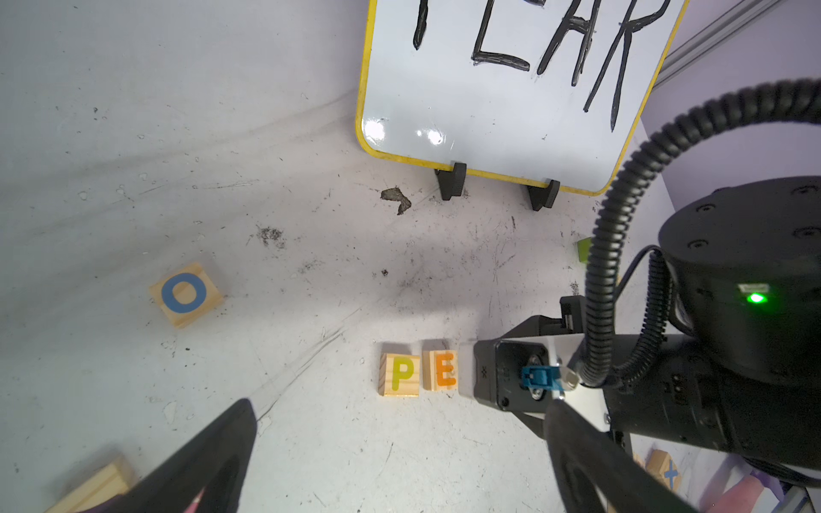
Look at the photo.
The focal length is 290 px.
left or right of the jaws: the orange-lettered block at pixel (440, 362)
Use a full sentence.
Relative to my fingers, the orange-lettered block at pixel (440, 362) is on my right.
Along the approach direction, how far is the orange-lettered block at pixel (440, 362) past the fingertips? Use a full sentence.
Projected onto the approach axis, the distance from the fingertips to the orange-lettered block at pixel (440, 362) comes to 11.8 centimetres.
